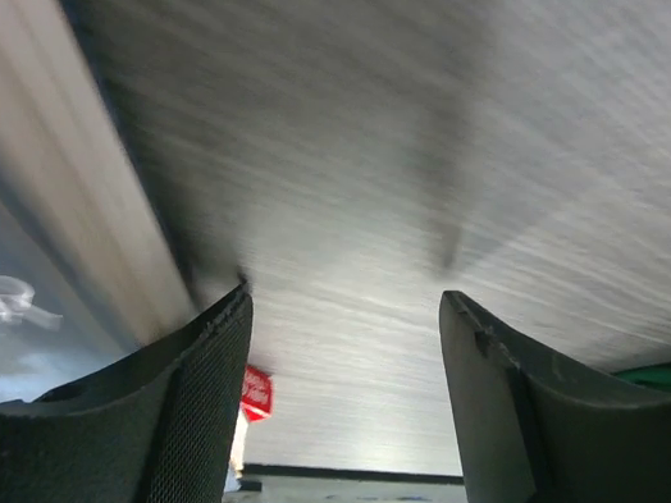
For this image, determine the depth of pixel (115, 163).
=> 0.100 metres
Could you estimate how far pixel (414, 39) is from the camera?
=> 0.083 metres
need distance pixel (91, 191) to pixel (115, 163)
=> 0.007 metres
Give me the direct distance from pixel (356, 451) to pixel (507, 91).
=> 0.300 metres
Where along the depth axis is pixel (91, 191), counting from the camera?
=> 0.099 metres
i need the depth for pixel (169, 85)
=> 0.090 metres
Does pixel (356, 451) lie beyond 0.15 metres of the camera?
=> yes
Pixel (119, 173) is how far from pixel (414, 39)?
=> 0.063 metres
